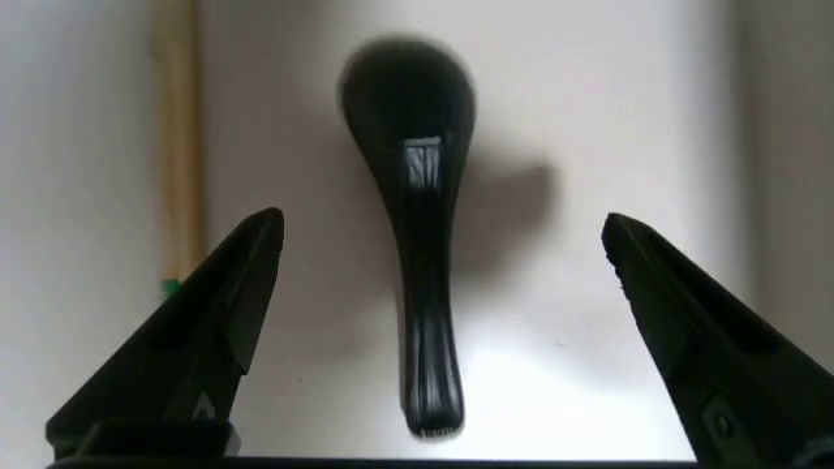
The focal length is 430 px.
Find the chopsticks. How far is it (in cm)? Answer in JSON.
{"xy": [176, 130], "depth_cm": 15.9}
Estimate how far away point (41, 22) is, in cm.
15.6
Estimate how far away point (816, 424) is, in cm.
6.3
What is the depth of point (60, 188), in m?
0.159
